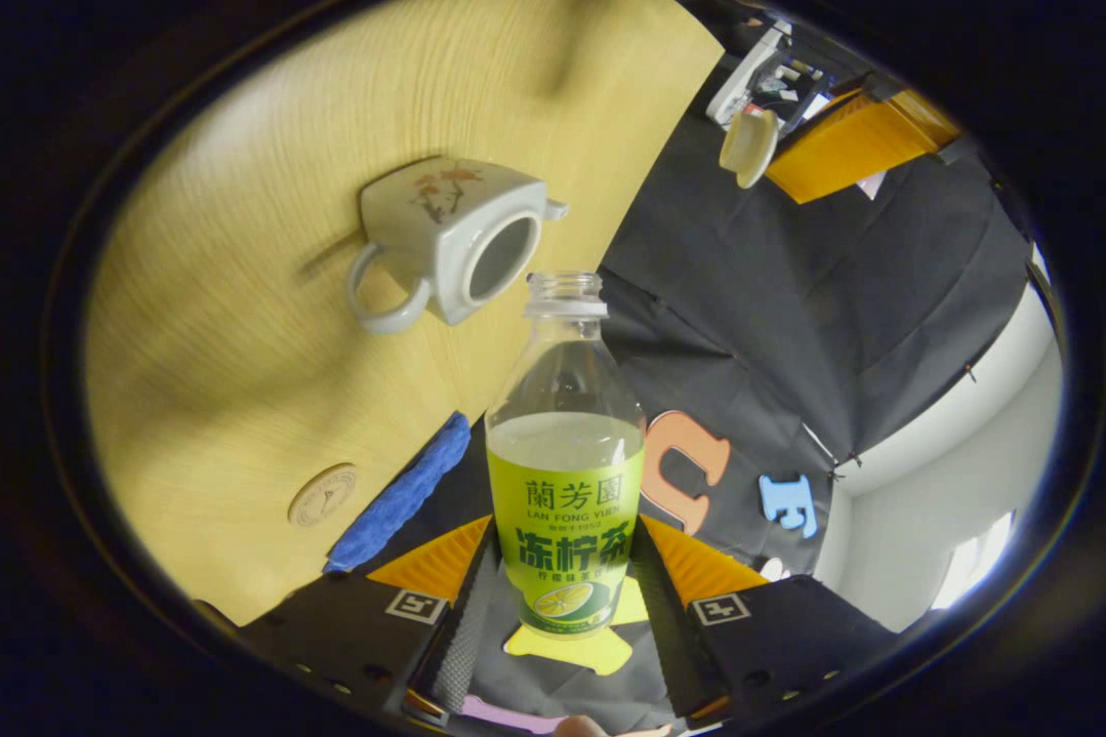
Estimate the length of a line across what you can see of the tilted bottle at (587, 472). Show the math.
Actual size ≈ 5.1 cm
Endpoints: (489, 472), (642, 472)
Apparent size = 642 - 489 = 153 px
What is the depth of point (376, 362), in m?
0.22
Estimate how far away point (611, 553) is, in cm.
10.4
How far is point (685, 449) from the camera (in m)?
0.81
